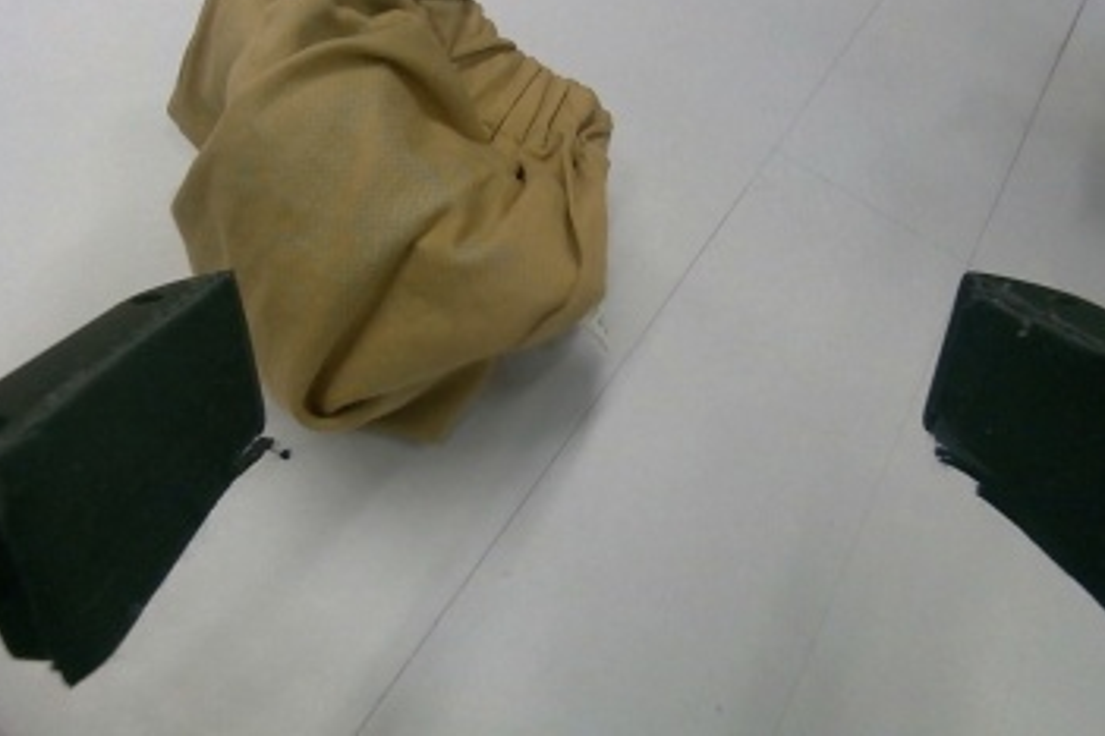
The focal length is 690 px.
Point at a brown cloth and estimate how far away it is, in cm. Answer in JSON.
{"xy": [395, 190], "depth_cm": 14.9}
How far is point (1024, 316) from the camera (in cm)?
7.3
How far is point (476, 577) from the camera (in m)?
0.192
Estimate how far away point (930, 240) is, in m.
0.281
